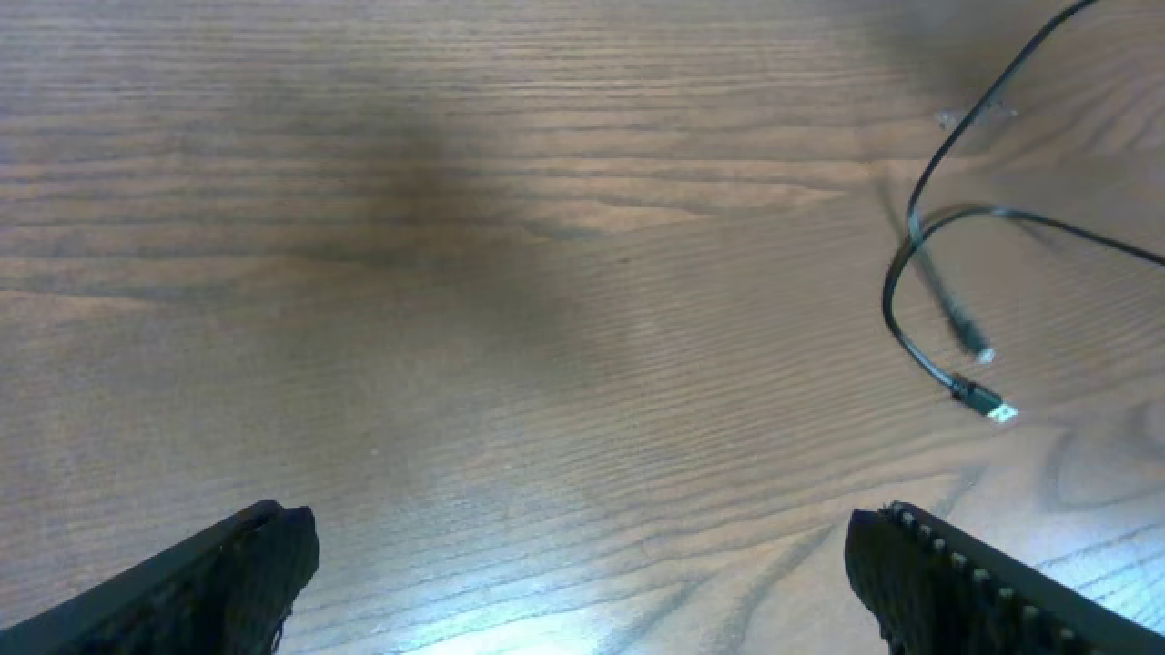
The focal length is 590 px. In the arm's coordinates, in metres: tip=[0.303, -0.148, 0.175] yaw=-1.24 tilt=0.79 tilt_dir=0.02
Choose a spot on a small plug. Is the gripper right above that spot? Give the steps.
Small plug: at (972, 393)
Where the gripper would land: (462, 511)
Offset right in the picture ≈ 0.301 m
Offset up in the picture ≈ 0.069 m
Picture right, in the arm's axes = (cos(yaw), sin(yaw)) = (cos(-1.24), sin(-1.24)) = (0.325, -0.946)
Picture up, in the arm's axes = (-sin(yaw), cos(yaw)) = (0.946, 0.325)
Move = offset right * picture right + offset up * picture up = 0.301 * (0.325, -0.946) + 0.069 * (0.946, 0.325) = (0.163, -0.262) m
Goal = tip + move = (0.303, -0.148) + (0.163, -0.262) = (0.466, -0.410) m
Distance to move = sqrt(0.163^2 + (-0.262)^2) = 0.309 m
Lined up (within 0.02 m)? 0.309 >= 0.02, so no
